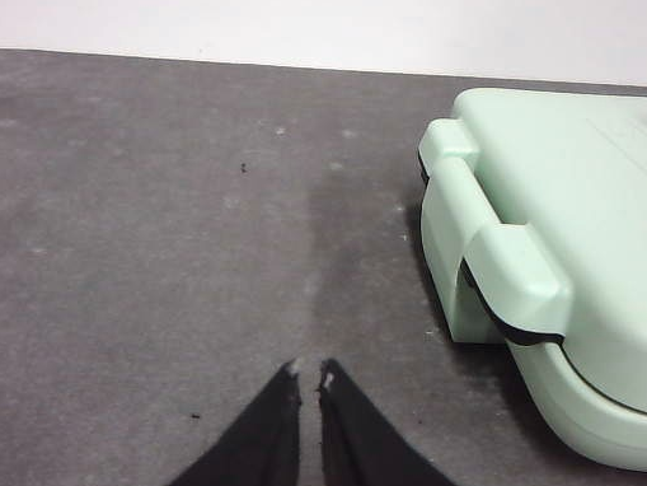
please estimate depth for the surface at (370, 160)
48.8 centimeters
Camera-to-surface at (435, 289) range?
34.5 centimeters
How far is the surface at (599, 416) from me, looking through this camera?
21.2 centimeters
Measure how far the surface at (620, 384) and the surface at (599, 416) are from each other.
1.7 centimeters
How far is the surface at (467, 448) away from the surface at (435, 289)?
11.1 centimeters
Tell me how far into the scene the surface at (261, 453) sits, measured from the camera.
8.4 centimeters
